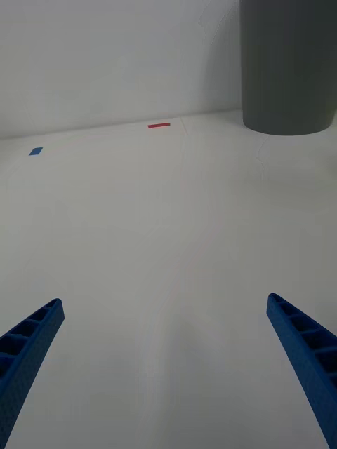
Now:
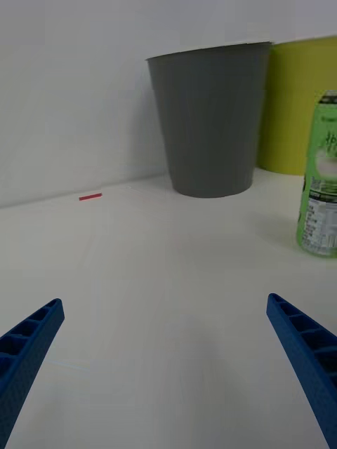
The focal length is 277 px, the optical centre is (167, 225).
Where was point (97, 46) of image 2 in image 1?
out of view
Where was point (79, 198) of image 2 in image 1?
[148, 126]
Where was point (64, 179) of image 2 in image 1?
[136, 105]
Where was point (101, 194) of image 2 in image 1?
[169, 124]
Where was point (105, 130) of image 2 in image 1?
[181, 55]
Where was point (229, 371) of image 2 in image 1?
[283, 278]
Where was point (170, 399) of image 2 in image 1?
[227, 289]
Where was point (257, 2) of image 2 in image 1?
out of view
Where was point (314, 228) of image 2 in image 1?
out of view
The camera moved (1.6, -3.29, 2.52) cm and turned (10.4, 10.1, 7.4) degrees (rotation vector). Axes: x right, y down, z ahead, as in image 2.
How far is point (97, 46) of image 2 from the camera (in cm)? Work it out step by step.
In image 1: out of view, so can't triangulate
Depth by eye ≈ 47.8 cm
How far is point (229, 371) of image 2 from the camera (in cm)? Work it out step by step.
In image 1: (283, 278)
Lens distortion: small
With the camera's turn undone = (283, 278) rotated by (-10.4, -10.1, -7.4) degrees = (242, 315)
Parallax in y = 315 − 371 = -56 px
Pixels from centre = 315 − 225 = 90 px
Depth = (focal length × move down − pixels from centre × move ahead) ÷ parallax = (277 × (-3.29) − 90 × 2.52) ÷ (-56) = (-911.33 − 226.8) ÷ (-56) = -1138.13 ÷ (-56) = 20.3 cm
